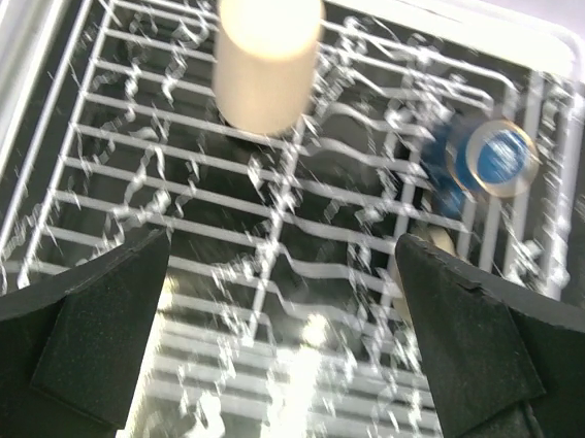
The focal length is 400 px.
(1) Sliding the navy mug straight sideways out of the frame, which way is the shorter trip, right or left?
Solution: right
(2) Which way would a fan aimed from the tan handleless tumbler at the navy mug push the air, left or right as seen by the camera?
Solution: right
